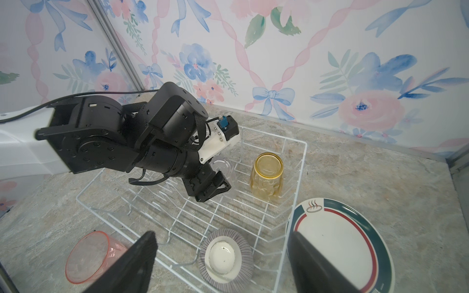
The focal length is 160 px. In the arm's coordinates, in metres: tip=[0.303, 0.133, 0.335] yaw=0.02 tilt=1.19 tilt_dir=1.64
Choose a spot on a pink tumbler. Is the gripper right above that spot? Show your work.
Pink tumbler: pixel (96, 251)
Going straight down, the gripper lands at: (238, 279)
Offset right in the picture ≈ -0.276 m
Offset up in the picture ≈ 0.044 m
Picture right, in the arm's axes = (cos(yaw), sin(yaw)) = (cos(0.02), sin(0.02)) = (1.000, 0.020)
Picture up, in the arm's axes = (-sin(yaw), cos(yaw)) = (-0.020, 1.000)
Move = offset right × picture right + offset up × picture up = -0.276 × (1.000, 0.020) + 0.044 × (-0.020, 1.000) = (-0.277, 0.038) m
Target = tip + move = (0.303, 0.133) + (-0.277, 0.038) = (0.026, 0.171) m
Distance to move = √((-0.277)² + 0.038²) = 0.280 m
Lined up (within 0.02 m)? 0.280 ≥ 0.02, so no
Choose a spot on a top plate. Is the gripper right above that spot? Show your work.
Top plate: pixel (333, 226)
Going straight down, the gripper lands at: (238, 279)
Offset right in the picture ≈ 0.206 m
Offset up in the picture ≈ 0.084 m
Picture right, in the arm's axes = (cos(yaw), sin(yaw)) = (cos(0.02), sin(0.02)) = (1.000, 0.020)
Picture up, in the arm's axes = (-sin(yaw), cos(yaw)) = (-0.020, 1.000)
Move = offset right × picture right + offset up × picture up = 0.206 × (1.000, 0.020) + 0.084 × (-0.020, 1.000) = (0.204, 0.088) m
Target = tip + move = (0.303, 0.133) + (0.204, 0.088) = (0.507, 0.221) m
Distance to move = √(0.204² + 0.088²) = 0.222 m
Lined up (within 0.02 m)? 0.222 ≥ 0.02, so no
